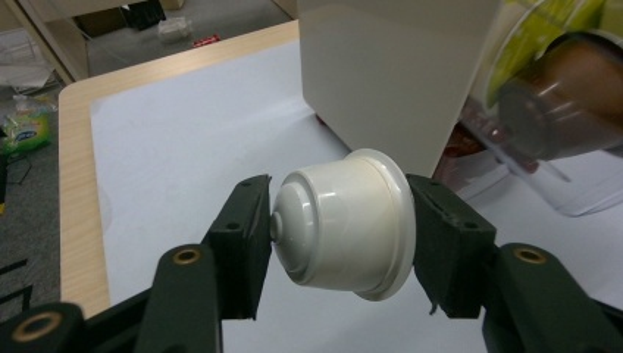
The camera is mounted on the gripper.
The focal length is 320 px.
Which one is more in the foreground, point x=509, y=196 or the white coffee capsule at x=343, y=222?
the white coffee capsule at x=343, y=222
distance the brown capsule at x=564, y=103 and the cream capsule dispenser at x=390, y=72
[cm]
about 8.5 cm
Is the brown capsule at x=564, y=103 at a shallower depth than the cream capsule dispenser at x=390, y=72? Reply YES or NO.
YES
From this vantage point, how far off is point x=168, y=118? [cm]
about 33.1 cm
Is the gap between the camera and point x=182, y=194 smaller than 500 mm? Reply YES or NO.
YES
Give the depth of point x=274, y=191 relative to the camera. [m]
about 0.264 m
